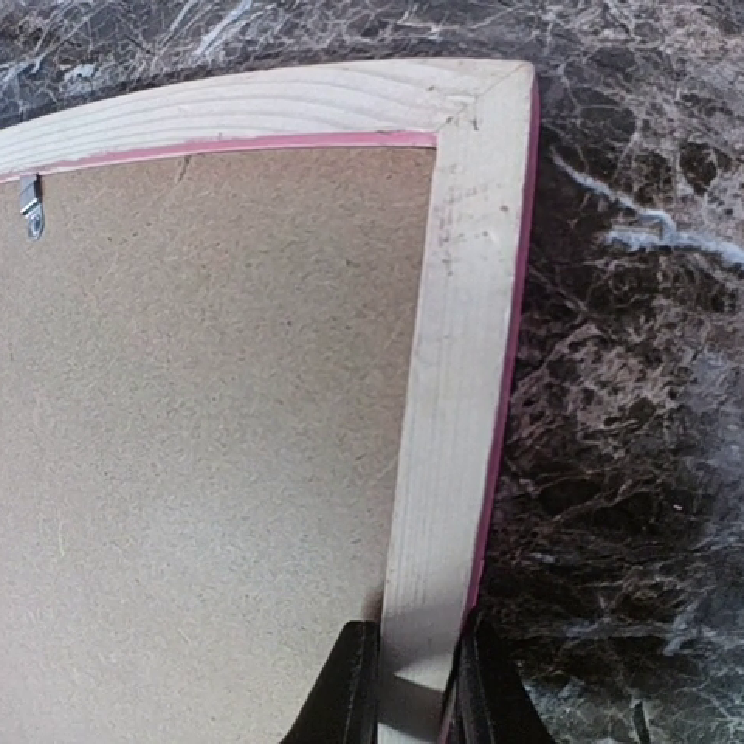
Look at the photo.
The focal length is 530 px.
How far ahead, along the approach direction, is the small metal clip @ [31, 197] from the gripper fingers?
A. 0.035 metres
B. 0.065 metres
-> B.
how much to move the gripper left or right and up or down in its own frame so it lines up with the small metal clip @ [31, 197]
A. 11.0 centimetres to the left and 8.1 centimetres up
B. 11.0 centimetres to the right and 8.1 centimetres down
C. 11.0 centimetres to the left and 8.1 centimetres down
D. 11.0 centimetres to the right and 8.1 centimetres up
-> A.
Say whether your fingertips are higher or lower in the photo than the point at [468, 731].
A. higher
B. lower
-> A.
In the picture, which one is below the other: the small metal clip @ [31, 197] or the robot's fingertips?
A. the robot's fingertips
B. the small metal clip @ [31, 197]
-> A.
